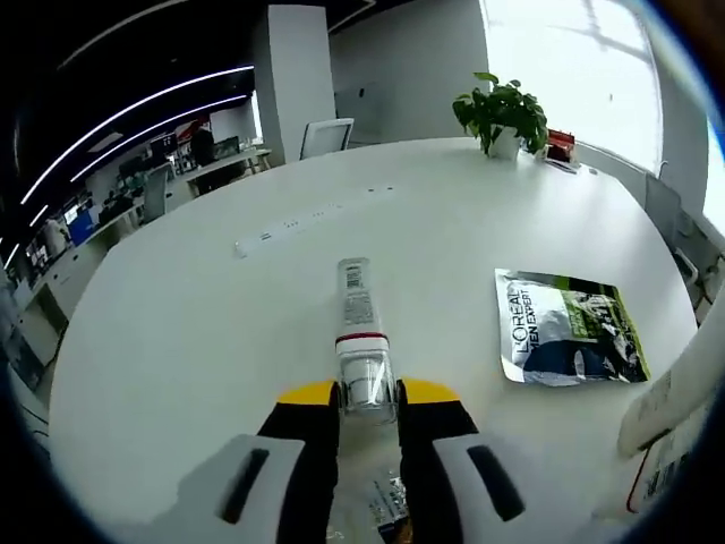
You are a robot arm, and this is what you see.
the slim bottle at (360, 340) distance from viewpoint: 12.0 centimeters.
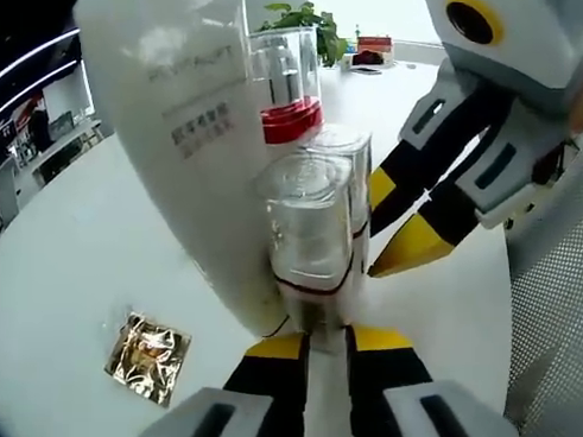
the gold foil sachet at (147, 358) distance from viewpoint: 14.6 centimeters.
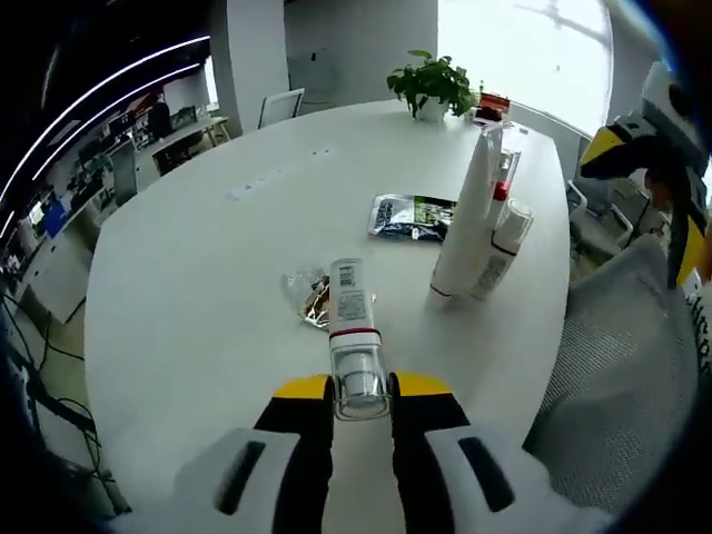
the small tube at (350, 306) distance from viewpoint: 14.0 centimeters.
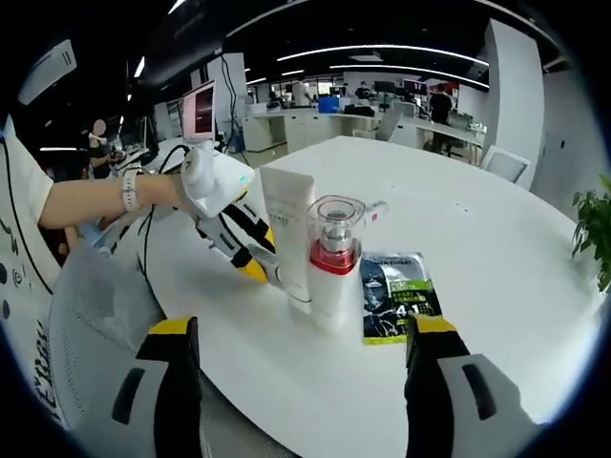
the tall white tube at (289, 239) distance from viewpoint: 18.3 centimeters.
